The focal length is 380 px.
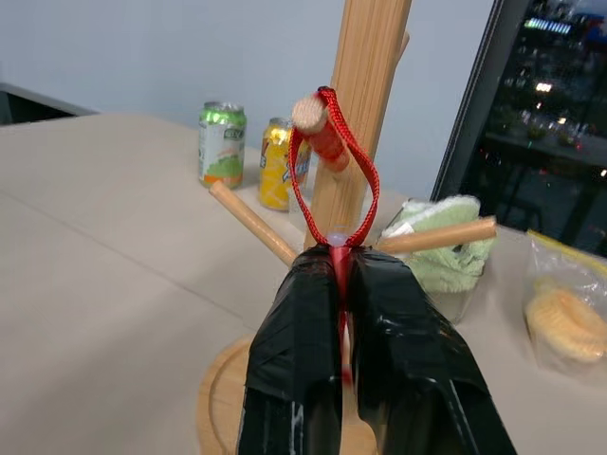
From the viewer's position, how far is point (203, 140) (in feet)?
1.680

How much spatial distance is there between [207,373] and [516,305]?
1.019ft

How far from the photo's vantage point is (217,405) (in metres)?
0.235

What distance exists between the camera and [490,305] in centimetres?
37.2

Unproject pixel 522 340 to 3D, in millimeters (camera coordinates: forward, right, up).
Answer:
(333, 202, -103)

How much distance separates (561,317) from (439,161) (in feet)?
1.626

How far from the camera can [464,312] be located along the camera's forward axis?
35.3 cm

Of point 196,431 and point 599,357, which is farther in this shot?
point 599,357

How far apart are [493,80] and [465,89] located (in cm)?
5.3

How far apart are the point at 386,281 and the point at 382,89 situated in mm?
89

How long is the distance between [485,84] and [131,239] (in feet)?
2.235

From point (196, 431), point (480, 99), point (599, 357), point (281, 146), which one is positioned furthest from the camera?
point (480, 99)

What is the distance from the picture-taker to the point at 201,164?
524 millimetres

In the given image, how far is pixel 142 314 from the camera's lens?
30.3 cm

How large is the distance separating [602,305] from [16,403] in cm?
46.0

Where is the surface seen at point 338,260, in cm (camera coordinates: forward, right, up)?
(9.2, 1.0, -0.8)

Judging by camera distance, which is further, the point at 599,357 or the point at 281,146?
the point at 281,146

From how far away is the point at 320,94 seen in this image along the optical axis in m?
0.109

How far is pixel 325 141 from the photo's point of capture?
11.8 cm

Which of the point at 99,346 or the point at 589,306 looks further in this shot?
the point at 589,306

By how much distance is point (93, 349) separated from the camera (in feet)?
0.859

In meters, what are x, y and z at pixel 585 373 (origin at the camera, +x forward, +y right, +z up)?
(0.308, 0.240, -0.123)

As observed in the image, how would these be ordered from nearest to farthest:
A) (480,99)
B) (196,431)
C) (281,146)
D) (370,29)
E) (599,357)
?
(370,29) → (196,431) → (599,357) → (281,146) → (480,99)
